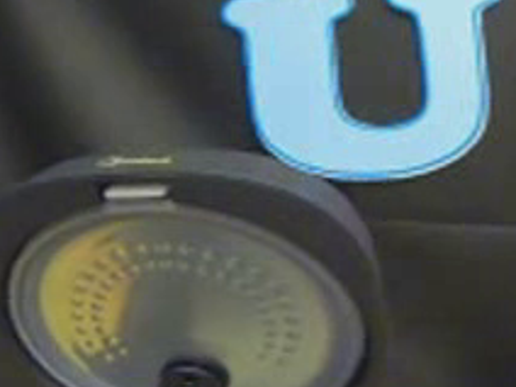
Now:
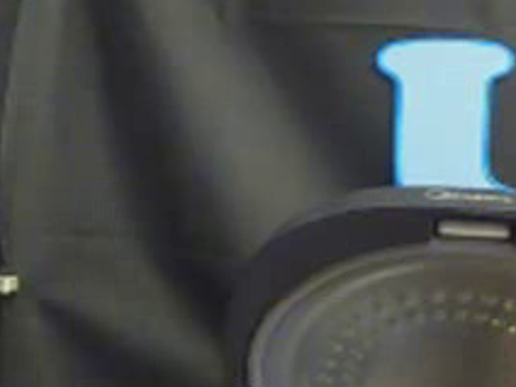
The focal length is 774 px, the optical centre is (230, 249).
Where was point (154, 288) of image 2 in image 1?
hidden
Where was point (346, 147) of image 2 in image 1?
[206, 101]
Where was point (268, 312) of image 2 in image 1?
[9, 278]
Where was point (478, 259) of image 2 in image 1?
[152, 216]
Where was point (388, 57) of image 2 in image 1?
[232, 10]
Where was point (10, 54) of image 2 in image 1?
out of view
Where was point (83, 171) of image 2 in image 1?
out of view
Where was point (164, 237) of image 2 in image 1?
hidden
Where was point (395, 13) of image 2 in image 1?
out of view
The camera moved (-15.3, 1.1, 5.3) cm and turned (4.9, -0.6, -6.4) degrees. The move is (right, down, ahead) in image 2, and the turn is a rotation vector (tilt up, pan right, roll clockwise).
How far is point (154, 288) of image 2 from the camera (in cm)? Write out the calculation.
In image 1: hidden, so can't triangulate
Depth ≈ 108.8 cm
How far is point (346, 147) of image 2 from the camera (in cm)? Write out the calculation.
In image 1: (206, 101)
Lens distortion: too large to triangulate
Depth ≈ 96.3 cm
